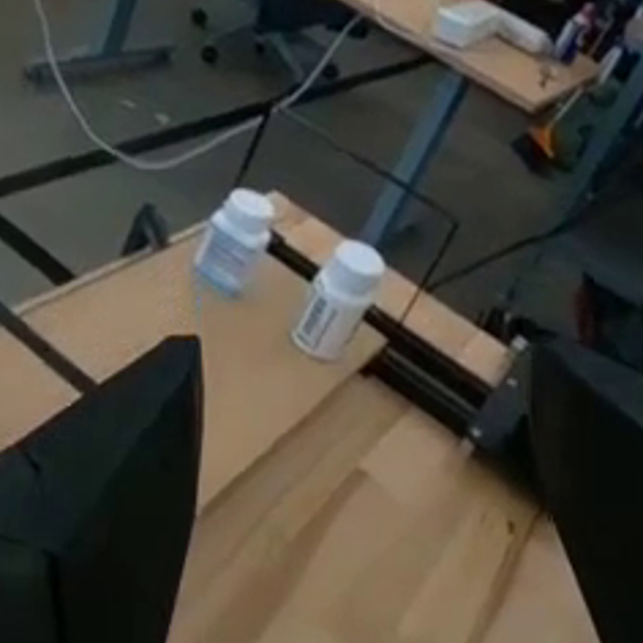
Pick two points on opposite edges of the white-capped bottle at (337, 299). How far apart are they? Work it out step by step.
Actual span ≈ 10.2 cm
Opposite edges: (308, 353), (368, 246)
Span in pixels = √((368 − 308)² + (353 − 246)²) = 123 px
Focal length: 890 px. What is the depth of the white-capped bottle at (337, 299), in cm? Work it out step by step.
Depth = focal length × actual span / span in pixels = 890 × 10.2 / 123 = 73.8 cm
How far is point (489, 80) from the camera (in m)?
2.161
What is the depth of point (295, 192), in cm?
300.6
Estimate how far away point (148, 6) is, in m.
3.899
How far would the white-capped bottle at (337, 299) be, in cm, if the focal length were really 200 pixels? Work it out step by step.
Depth = focal length × actual span / span in pixels = 200 × 10.2 / 123 = 16.6 cm
